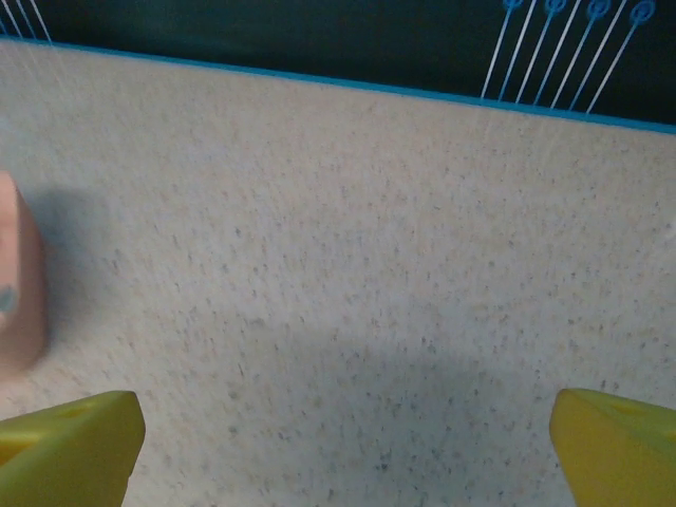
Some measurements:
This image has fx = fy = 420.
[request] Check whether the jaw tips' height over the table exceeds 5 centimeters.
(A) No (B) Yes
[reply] B
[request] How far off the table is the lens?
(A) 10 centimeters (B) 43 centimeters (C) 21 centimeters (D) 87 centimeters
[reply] C
